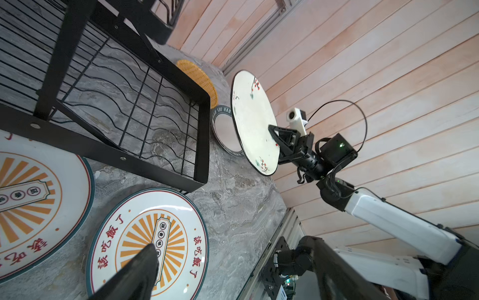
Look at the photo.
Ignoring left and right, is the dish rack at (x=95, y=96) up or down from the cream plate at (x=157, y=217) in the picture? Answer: Up.
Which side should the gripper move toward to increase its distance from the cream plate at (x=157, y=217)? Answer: Right.
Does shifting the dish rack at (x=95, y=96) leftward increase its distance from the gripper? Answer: Yes.
